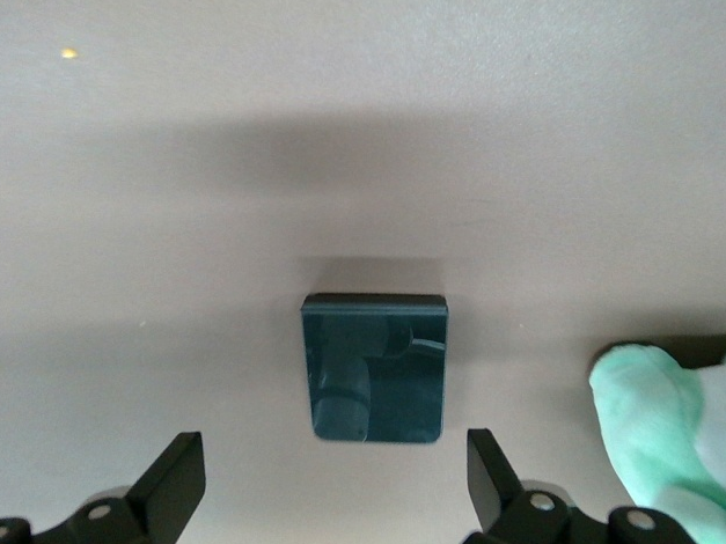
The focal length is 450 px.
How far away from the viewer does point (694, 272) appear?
0.683ft

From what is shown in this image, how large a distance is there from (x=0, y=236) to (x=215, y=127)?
0.13m

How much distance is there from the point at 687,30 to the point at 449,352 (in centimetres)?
17.1

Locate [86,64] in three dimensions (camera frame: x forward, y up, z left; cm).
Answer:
(19.7, 9.2, 12.2)

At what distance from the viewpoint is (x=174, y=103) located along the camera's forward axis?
20.0 cm

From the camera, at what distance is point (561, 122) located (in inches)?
7.46

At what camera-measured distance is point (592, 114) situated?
187mm

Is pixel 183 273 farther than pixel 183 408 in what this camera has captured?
No

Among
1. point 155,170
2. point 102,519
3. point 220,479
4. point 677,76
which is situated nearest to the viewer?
point 102,519

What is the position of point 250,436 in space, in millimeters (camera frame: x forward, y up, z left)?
(268, -99, 68)

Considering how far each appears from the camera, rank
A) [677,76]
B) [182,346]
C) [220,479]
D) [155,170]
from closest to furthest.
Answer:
[677,76]
[155,170]
[182,346]
[220,479]

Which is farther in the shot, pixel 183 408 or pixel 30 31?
pixel 183 408

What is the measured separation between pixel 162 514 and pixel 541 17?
0.705ft

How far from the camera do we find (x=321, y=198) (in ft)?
0.69

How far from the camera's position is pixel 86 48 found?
0.638 ft

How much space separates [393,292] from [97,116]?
0.528ft

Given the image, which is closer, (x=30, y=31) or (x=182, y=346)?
(x=30, y=31)

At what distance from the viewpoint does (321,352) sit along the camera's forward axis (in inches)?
8.93

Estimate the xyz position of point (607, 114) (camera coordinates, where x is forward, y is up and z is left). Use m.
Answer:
(0.187, 0.066, -0.103)

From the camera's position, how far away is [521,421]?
24.8cm

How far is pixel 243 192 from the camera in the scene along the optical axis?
21.3 cm

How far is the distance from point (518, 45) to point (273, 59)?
0.332 ft

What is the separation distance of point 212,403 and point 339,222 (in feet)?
0.44
